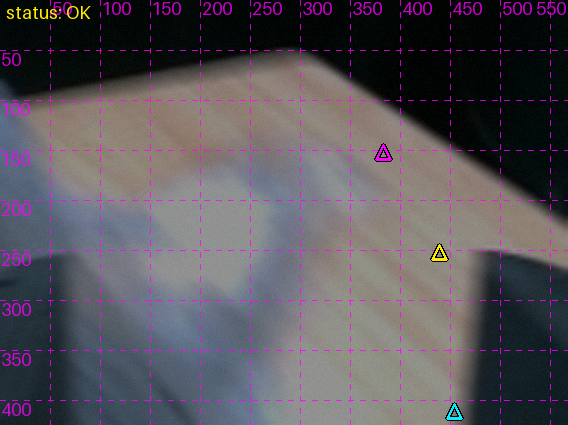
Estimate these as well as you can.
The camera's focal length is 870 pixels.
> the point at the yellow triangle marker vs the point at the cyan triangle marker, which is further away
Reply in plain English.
Of the point at the yellow triangle marker and the point at the cyan triangle marker, the more remote from the camera is the point at the yellow triangle marker.
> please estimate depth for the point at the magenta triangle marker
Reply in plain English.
The point at the magenta triangle marker lies at roughly 65.6 centimetres from the camera.
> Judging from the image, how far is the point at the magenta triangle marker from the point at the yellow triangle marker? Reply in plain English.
The distance from the point at the magenta triangle marker to the point at the yellow triangle marker is 12.2 centimetres.
